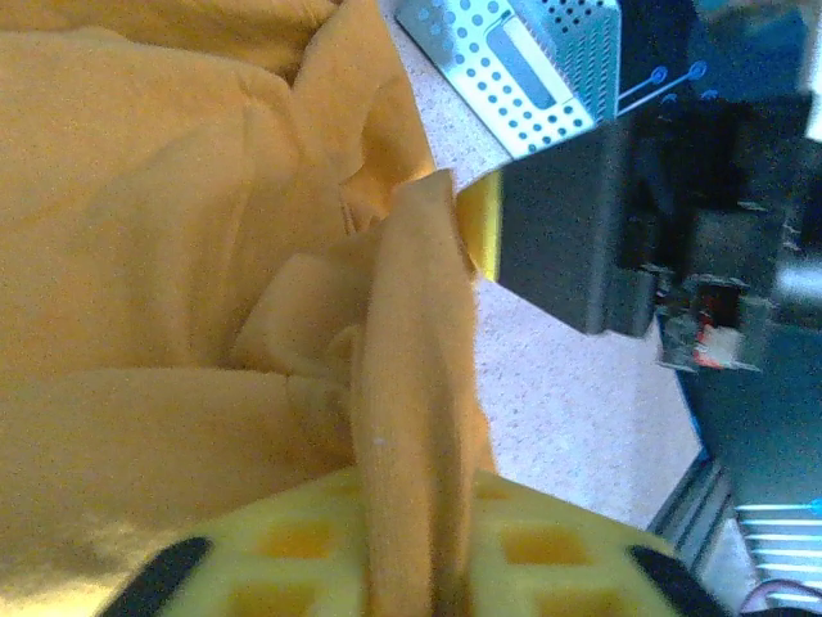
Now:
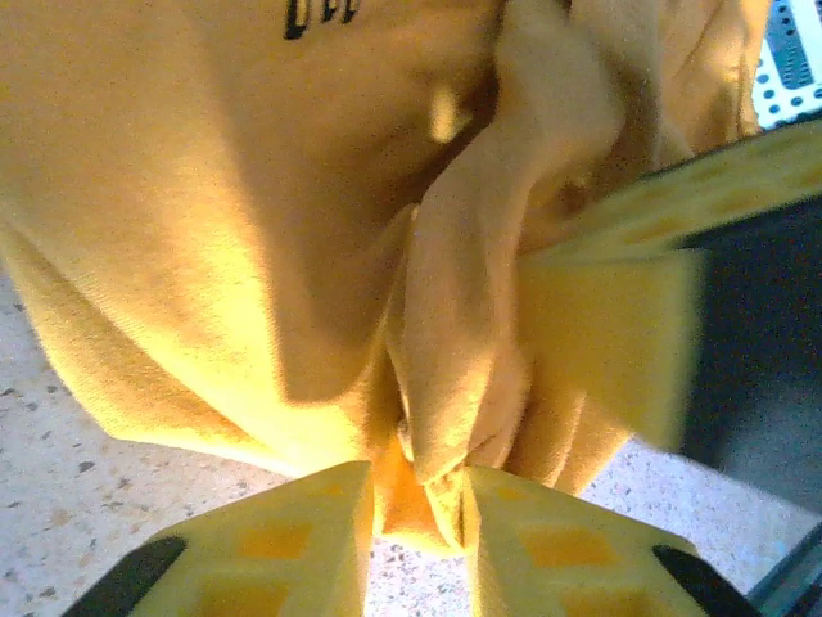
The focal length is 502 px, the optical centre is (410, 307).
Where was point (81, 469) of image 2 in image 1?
out of view
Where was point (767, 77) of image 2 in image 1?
[520, 101]
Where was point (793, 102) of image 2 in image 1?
[549, 120]
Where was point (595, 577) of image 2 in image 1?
on the gripper
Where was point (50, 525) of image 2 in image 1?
out of view
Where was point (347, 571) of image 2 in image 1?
on the gripper
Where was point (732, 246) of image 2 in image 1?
moved
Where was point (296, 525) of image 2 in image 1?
on the gripper
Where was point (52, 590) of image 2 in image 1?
out of view
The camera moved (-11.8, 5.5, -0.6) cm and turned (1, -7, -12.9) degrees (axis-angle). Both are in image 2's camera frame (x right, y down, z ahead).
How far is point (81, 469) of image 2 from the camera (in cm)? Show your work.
Match in image 1: out of view, so can't triangulate
Estimated depth ~ 11.5 cm
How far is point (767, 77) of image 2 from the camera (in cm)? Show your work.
Match in image 1: (520, 101)
Lens distortion: small
Without the rotation = (520, 101) rotated by (-1, 7, 12.9) degrees = (629, 141)
Disparity in x = 629 - 767 = -138 px
Pixels from centre = 629 - 410 = 219 px
Depth = (focal length * move right - pixels from centre * move ahead) / disparity = (502 * (-11.8) - 219 * (-0.6)) / (-138) = (-5923.6 - (-131.4)) / (-138) = -5792.2 / (-138) = 42.0 cm
